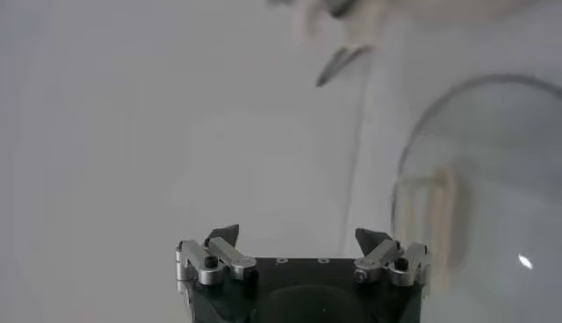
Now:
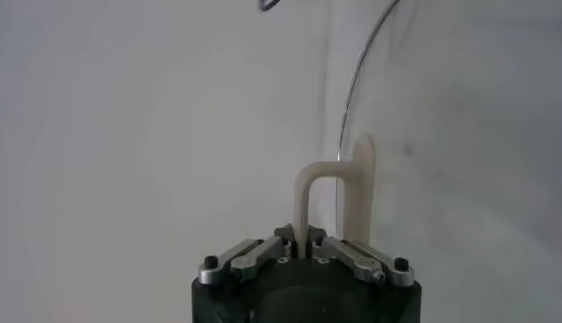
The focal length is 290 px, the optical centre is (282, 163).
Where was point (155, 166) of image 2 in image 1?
[196, 205]
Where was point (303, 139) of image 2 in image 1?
[323, 190]
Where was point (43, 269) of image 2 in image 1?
[77, 296]
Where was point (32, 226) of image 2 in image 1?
[80, 252]
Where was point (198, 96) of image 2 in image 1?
[240, 148]
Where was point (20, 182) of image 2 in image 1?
[82, 210]
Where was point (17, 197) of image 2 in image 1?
[75, 224]
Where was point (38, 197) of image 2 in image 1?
[92, 225]
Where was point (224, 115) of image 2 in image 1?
[259, 165]
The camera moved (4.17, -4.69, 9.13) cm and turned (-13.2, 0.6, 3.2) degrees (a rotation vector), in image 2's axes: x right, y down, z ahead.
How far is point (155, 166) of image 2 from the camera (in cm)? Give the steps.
Same point in image 1: (196, 205)
Lens distortion: small
Corrected for the turn = (196, 205) rotated by (13.2, -0.6, -3.2) degrees = (194, 143)
Disparity in x = 194 - 155 = 39 px
Pixels from centre = 194 - 282 = -88 px
Depth = (focal length * move right - pixels from centre * move ahead) / disparity = (290 * 4.17 - (-88) * 9.13) / 39 = (1209.3 - (-803.44)) / 39 = 2012.74 / 39 = 51.6 cm
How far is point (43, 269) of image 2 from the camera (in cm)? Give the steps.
Same point in image 1: (77, 296)
Lens distortion: small
Corrected for the turn = (77, 296) rotated by (13.2, -0.6, -3.2) degrees = (94, 233)
Disparity in x = 94 - 43 = 51 px
Pixels from centre = 94 - 282 = -188 px
Depth = (focal length * move right - pixels from centre * move ahead) / disparity = (290 * 4.17 - (-188) * 9.13) / 51 = (1209.3 - (-1716.44)) / 51 = 2925.74 / 51 = 57.4 cm
